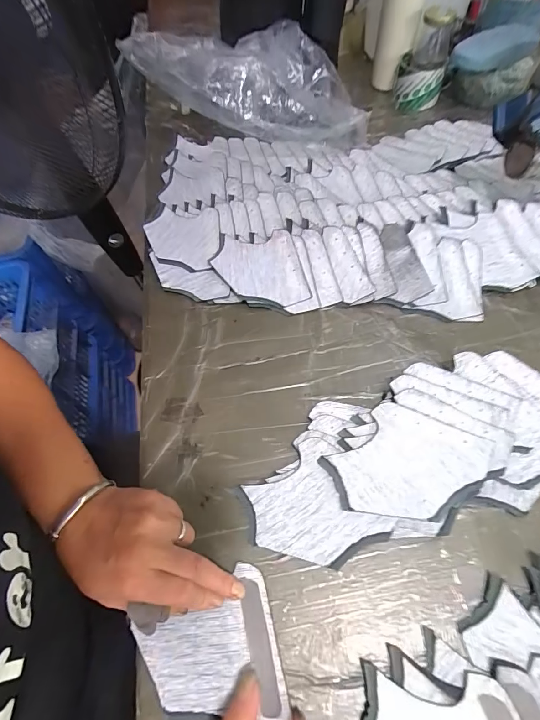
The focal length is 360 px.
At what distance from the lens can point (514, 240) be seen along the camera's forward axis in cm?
44.5

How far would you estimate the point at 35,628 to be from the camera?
23.3cm

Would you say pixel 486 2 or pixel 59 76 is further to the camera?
pixel 486 2

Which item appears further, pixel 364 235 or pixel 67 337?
pixel 67 337

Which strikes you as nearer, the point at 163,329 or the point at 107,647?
the point at 107,647

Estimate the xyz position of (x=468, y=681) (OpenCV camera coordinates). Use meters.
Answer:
(0.141, 0.227, 0.257)

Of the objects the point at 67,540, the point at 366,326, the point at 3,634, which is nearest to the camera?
the point at 3,634

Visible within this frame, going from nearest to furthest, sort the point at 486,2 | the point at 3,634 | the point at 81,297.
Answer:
1. the point at 3,634
2. the point at 486,2
3. the point at 81,297

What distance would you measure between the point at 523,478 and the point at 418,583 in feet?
0.427

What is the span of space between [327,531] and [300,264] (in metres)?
0.300

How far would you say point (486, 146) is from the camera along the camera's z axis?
1.887 ft

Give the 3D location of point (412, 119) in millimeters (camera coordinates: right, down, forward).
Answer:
(257, -433, 654)

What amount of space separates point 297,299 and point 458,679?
36.7cm

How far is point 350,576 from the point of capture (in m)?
0.299

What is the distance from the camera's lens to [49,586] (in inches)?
10.00

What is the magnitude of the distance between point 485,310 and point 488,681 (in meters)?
0.344

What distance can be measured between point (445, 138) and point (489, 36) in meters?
0.189

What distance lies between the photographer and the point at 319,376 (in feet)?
1.291

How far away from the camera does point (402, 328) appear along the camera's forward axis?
0.419m

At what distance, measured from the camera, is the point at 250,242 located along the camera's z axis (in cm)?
47.5

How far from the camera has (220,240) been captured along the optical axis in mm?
484

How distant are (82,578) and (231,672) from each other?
0.130 m

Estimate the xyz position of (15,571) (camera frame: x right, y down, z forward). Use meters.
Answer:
(-0.163, 0.136, 0.233)
